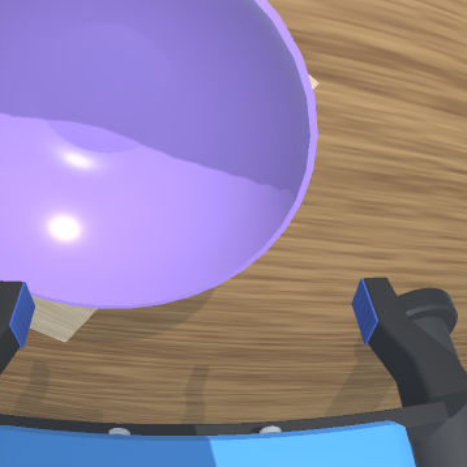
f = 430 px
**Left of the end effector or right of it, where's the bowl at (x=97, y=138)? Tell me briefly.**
Left.

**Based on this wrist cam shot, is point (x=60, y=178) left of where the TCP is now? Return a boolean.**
True

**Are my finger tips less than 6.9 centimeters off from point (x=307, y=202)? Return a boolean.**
False

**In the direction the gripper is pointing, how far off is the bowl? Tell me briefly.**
Around 12.4 centimeters to go.

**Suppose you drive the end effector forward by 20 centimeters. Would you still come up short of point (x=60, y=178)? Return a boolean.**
False

